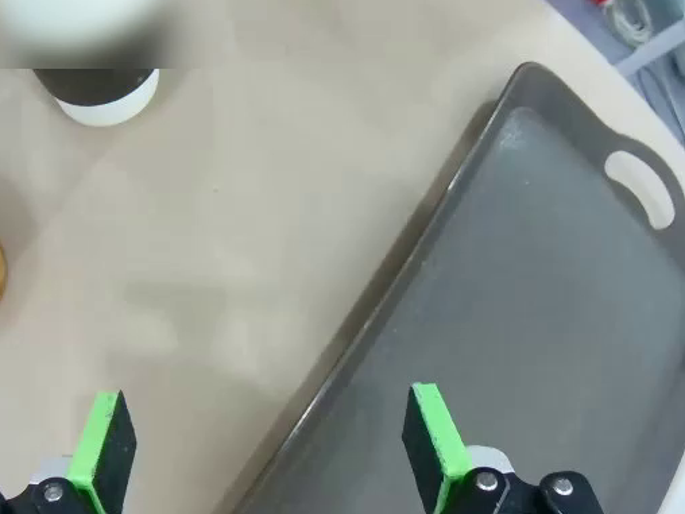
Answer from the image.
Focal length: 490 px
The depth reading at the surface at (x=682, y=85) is 190.3 centimetres.
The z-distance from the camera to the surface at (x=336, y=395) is 24.8 centimetres.
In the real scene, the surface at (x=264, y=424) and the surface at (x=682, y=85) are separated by 257.8 centimetres, point to point.
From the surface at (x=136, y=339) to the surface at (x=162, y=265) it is 4.0 centimetres.
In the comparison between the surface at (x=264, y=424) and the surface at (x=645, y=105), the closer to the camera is the surface at (x=264, y=424).
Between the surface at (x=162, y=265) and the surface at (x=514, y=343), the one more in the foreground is the surface at (x=162, y=265).
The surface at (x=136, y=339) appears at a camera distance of 22.6 centimetres.
